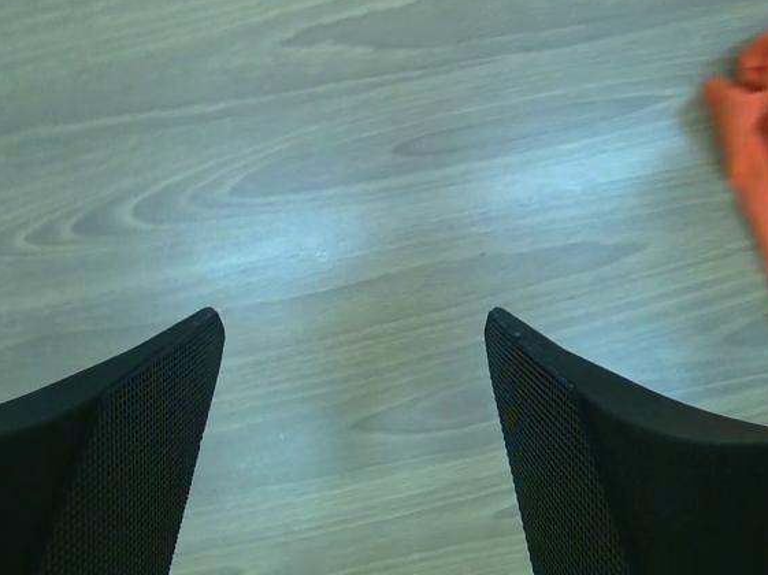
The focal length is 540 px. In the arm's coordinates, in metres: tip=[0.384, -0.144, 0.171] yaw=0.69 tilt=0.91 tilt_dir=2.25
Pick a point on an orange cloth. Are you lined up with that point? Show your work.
Orange cloth: pixel (760, 110)
Spot straight below the gripper: (359, 295)
Gap right in the image ≈ 0.220 m
Gap up in the image ≈ 0.103 m
Image right, in the arm's axes = (cos(yaw), sin(yaw)) = (cos(0.69), sin(0.69)) = (0.771, 0.637)
Image up, in the arm's axes = (-sin(yaw), cos(yaw)) = (-0.637, 0.771)
Move = gap right × image right + gap up × image up = 0.220 × (0.771, 0.637) + 0.103 × (-0.637, 0.771) = (0.104, 0.220) m
Goal = tip + move = (0.384, -0.144) + (0.104, 0.220) = (0.488, 0.076) m
Length of the move = √(0.104² + 0.220²) = 0.243 m
Lined up (within 0.02 m)? 0.243 ≥ 0.02, so no
